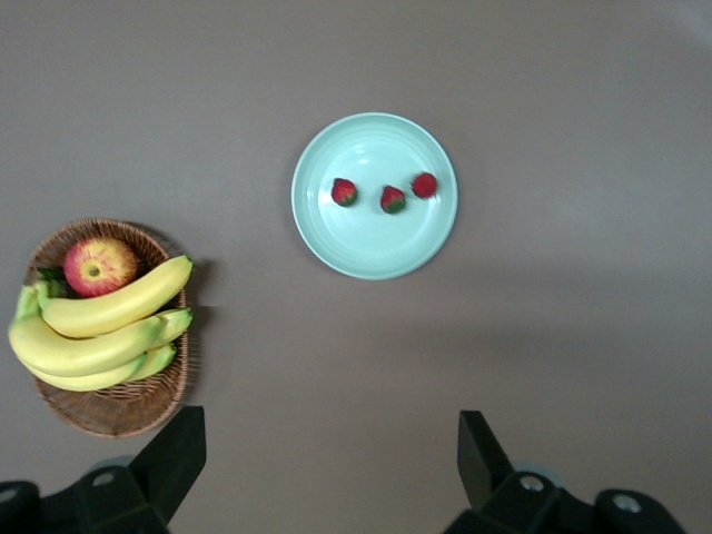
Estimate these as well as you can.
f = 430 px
the plate @ (372, 243) breadth: 20.1 centimetres.
distance from camera to the basket @ (122, 408): 56.8 centimetres.
the plate @ (372, 243) / the basket @ (122, 408) distance: 39.7 centimetres.
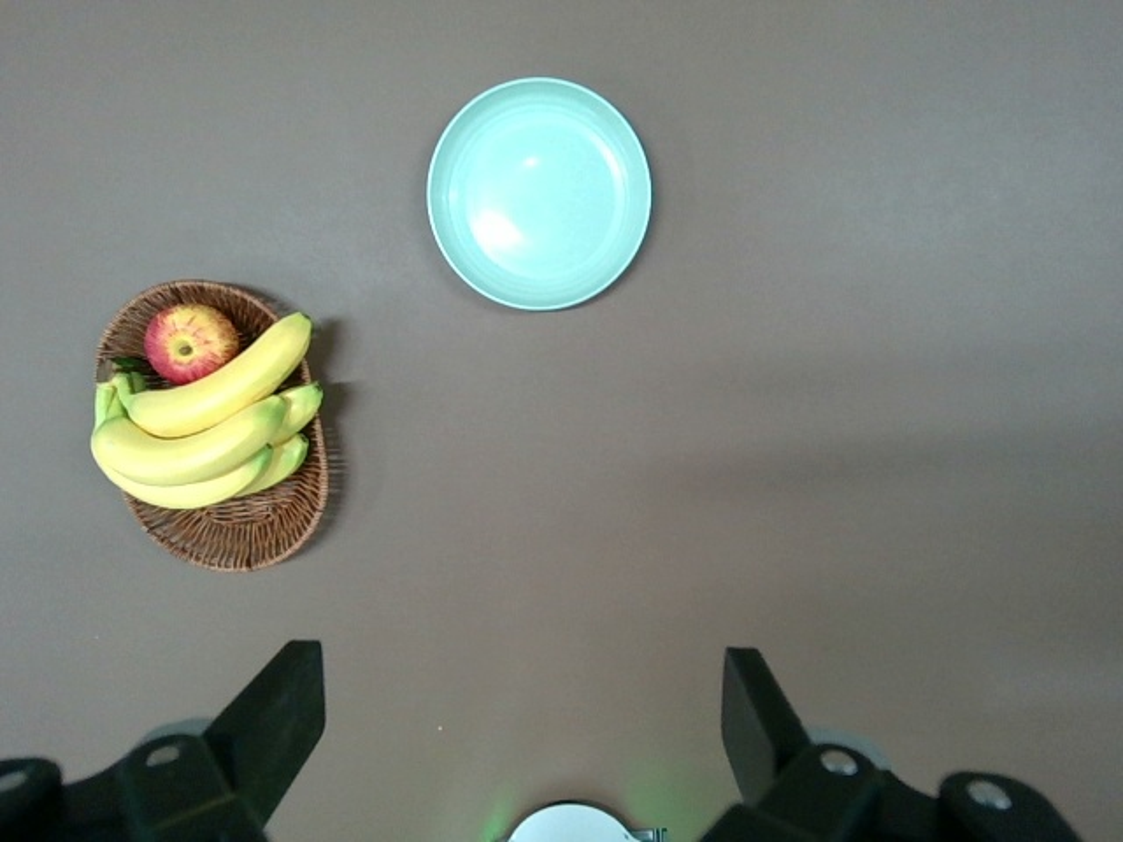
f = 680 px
the pale green plate @ (539, 195) breadth: 20.0 centimetres.
distance from camera to the pale green plate @ (539, 195): 62.1 centimetres.
the pale green plate @ (539, 195) / the wicker basket @ (230, 528) distance: 44.6 centimetres.
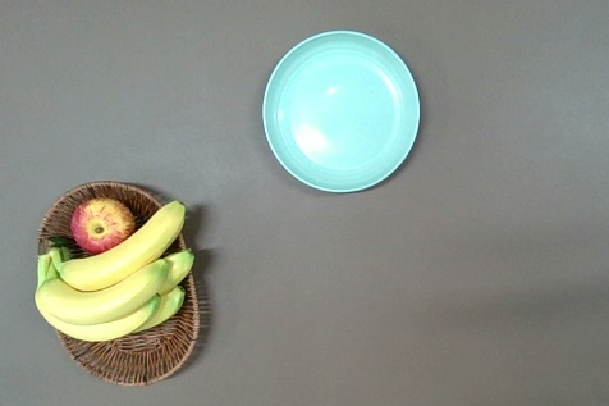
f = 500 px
distance from camera to the plate @ (343, 112): 64.7 centimetres.
the basket @ (131, 354) / the plate @ (343, 112) distance: 44.8 centimetres.
